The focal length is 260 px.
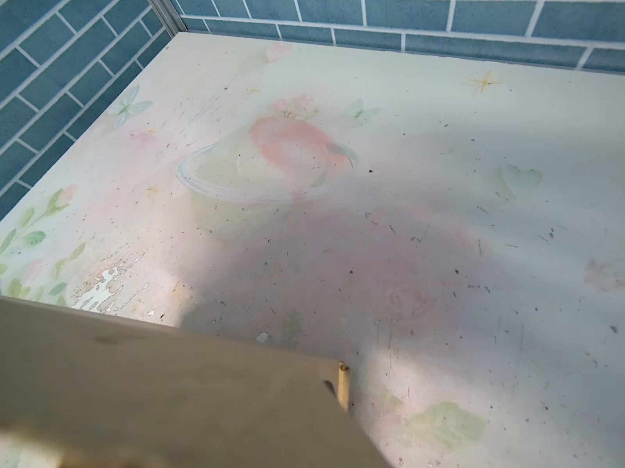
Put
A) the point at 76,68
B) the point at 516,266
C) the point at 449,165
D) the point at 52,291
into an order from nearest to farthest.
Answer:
the point at 516,266, the point at 449,165, the point at 52,291, the point at 76,68

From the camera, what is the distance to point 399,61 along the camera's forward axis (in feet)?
1.25

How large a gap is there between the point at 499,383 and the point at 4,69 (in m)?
0.83

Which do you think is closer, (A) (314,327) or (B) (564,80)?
(A) (314,327)

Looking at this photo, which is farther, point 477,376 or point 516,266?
point 516,266

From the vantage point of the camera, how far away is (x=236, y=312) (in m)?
0.28

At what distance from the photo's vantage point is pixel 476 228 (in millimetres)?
252

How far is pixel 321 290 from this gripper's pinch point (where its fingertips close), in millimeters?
173

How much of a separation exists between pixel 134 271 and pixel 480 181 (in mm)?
420

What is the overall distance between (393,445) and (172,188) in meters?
0.40

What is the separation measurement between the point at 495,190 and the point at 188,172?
1.297 ft

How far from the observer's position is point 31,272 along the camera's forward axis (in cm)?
39.8

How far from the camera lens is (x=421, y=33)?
0.39 m

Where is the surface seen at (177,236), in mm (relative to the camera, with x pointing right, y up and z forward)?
(-179, -4, 350)

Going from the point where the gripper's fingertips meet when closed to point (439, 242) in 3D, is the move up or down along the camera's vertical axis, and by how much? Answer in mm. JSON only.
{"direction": "up", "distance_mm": 46}

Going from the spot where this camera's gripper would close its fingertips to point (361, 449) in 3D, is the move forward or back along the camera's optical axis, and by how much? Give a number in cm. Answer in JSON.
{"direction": "forward", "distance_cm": 3.4}

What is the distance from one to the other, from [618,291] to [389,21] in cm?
40.9

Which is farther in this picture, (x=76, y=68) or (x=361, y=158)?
(x=76, y=68)

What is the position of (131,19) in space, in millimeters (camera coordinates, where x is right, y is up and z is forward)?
(-400, 444, 603)

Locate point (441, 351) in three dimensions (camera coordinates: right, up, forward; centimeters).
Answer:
(10.7, -9.1, 21.5)

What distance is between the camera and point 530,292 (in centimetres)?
21.7

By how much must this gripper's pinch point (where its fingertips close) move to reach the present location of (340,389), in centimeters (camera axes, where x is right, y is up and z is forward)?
(2.4, -6.4, 11.6)

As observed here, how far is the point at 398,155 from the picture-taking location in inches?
12.34

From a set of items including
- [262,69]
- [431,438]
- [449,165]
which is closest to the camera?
[431,438]

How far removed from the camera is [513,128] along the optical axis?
289 millimetres

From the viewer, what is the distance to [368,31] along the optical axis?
43.2cm

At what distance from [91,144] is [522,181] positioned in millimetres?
691
